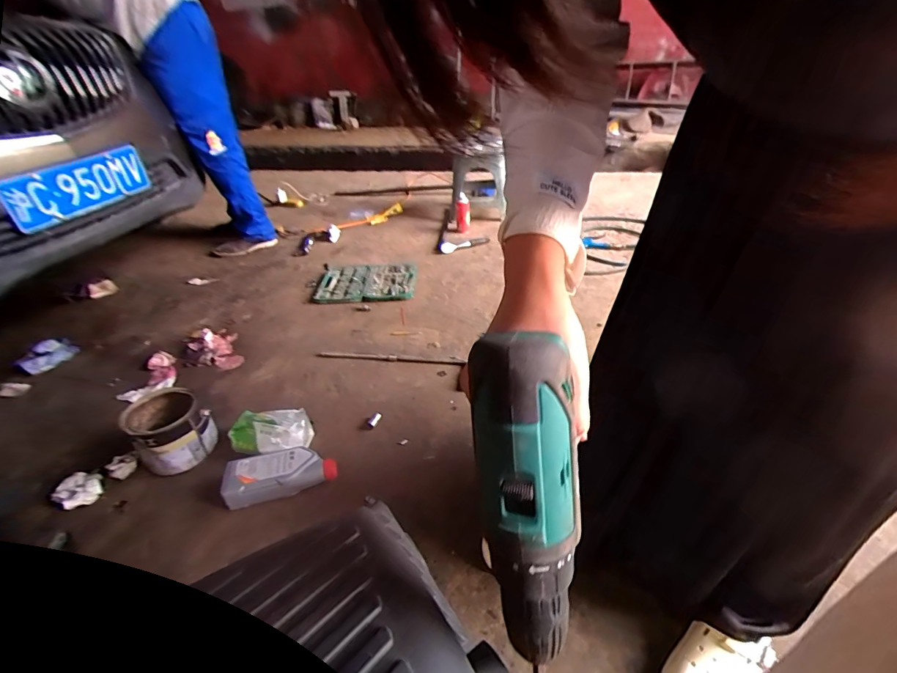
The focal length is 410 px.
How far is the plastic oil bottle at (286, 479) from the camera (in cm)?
94.5
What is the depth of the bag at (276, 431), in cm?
102.4
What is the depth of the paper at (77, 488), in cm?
96.6
